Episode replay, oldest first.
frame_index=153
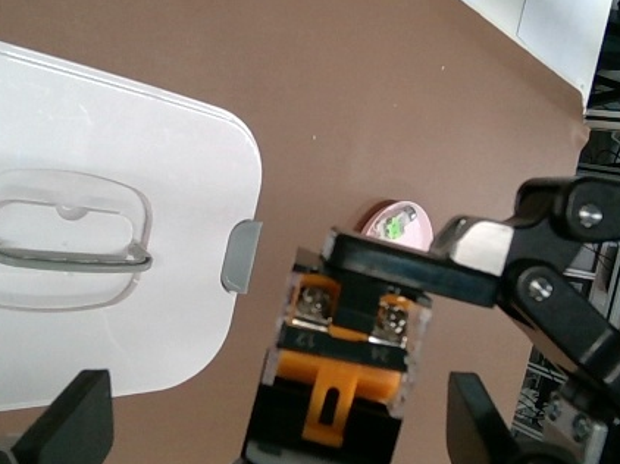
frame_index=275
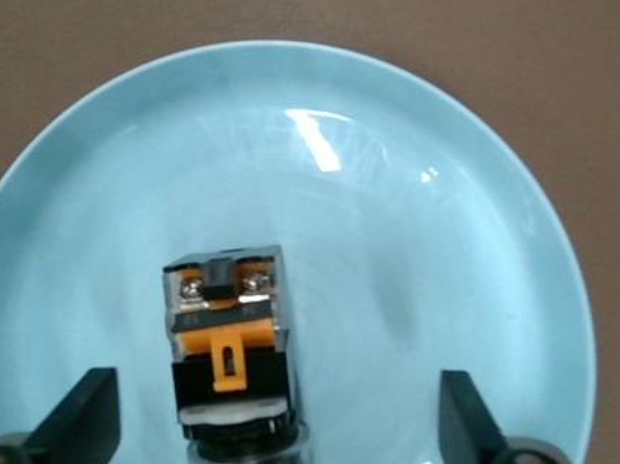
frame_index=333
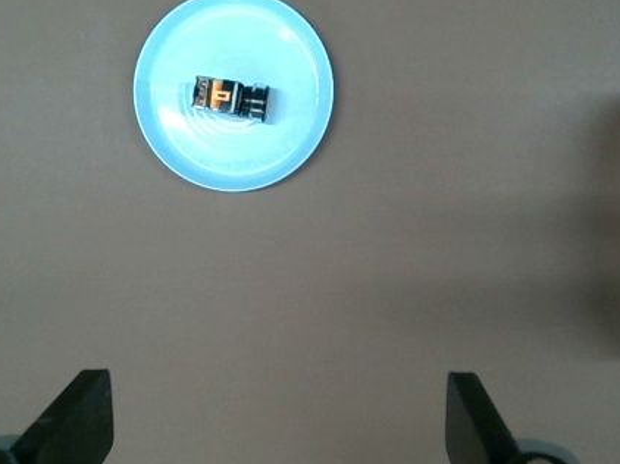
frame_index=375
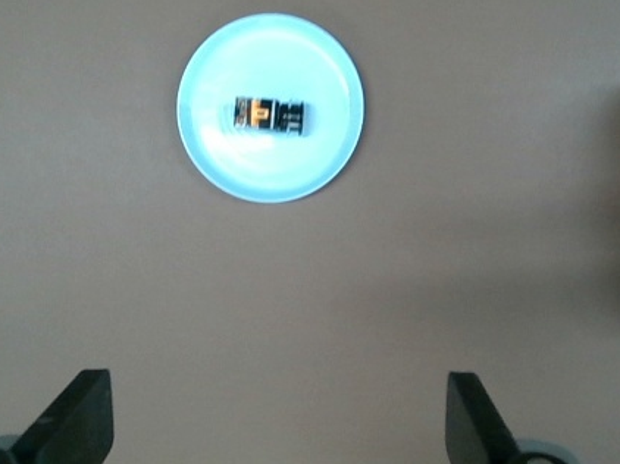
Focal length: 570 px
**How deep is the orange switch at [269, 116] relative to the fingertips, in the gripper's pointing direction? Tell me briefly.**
Estimated 39.0 cm.

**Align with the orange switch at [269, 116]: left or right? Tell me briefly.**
The orange switch at [269, 116]? left.

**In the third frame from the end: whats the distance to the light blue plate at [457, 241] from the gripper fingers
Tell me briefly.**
Roughly 7.2 cm.

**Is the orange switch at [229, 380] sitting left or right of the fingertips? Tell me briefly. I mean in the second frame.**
left

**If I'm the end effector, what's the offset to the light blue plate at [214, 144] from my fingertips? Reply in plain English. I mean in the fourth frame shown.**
Estimate: 9.1 cm to the left, 7.0 cm up and 42.2 cm forward.

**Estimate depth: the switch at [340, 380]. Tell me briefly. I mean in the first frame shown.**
Roughly 8.9 cm.

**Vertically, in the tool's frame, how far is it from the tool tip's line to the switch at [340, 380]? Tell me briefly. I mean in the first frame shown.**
About 3.8 cm up.

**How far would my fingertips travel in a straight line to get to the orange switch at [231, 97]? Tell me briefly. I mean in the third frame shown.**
Around 37.5 cm, I'd say.

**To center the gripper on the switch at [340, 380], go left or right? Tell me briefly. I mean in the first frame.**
The switch at [340, 380]? right.

